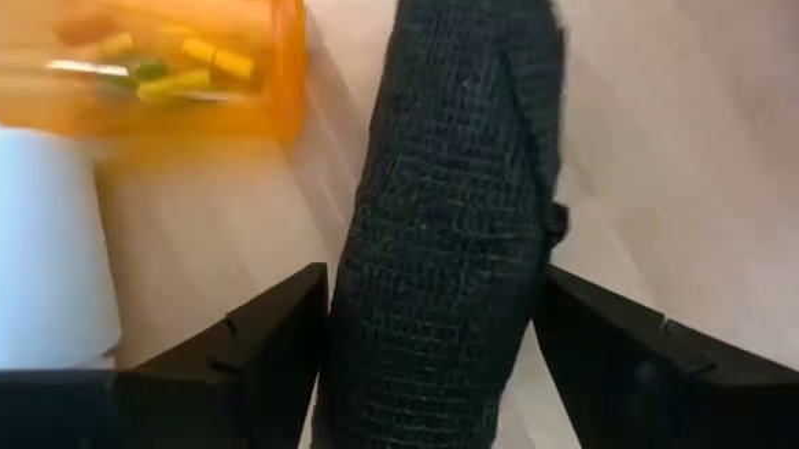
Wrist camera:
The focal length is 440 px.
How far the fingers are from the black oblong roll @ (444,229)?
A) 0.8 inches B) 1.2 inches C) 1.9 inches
B)
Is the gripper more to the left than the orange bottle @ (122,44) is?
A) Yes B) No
B)
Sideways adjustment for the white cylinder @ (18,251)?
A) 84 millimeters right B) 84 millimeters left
B)
